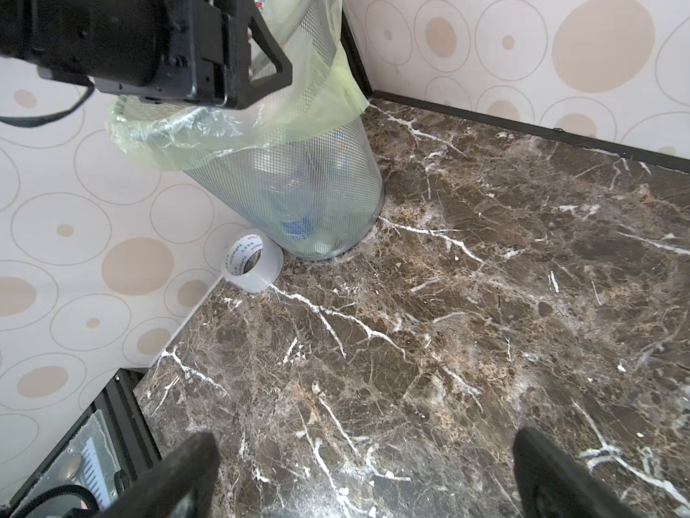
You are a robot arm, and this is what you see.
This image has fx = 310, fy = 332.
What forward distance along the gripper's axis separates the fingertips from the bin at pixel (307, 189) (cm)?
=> Around 32.0 cm.
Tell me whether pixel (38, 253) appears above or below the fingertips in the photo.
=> Above.
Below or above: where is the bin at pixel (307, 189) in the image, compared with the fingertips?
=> Above.
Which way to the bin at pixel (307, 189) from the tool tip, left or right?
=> Left.
